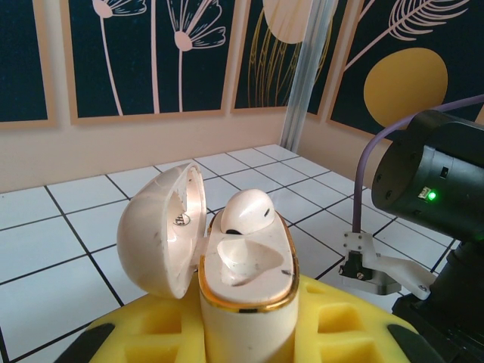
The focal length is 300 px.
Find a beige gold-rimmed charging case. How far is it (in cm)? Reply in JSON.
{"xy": [242, 302], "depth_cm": 5.9}
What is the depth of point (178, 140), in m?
0.646
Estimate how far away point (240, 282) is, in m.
0.066
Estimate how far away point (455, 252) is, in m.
0.213
